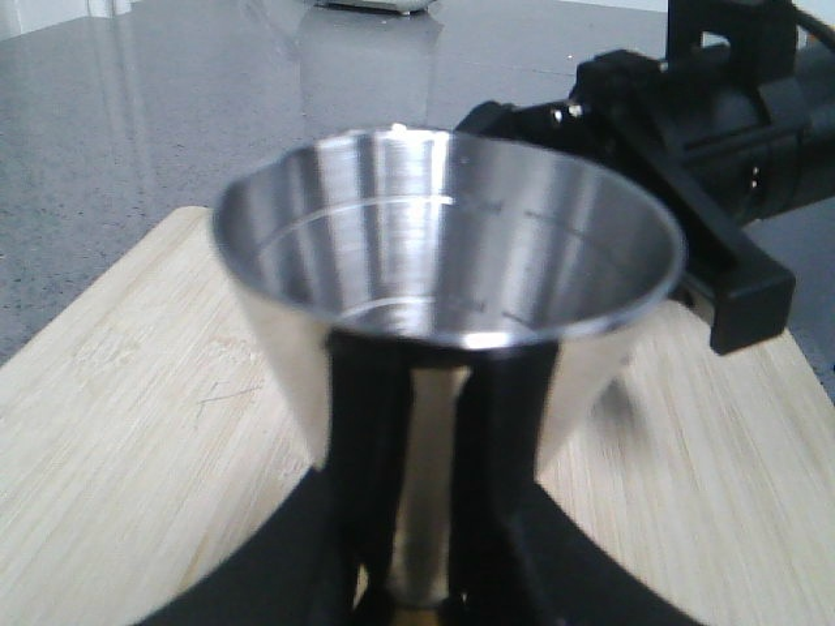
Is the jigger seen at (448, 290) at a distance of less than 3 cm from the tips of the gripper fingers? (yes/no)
no
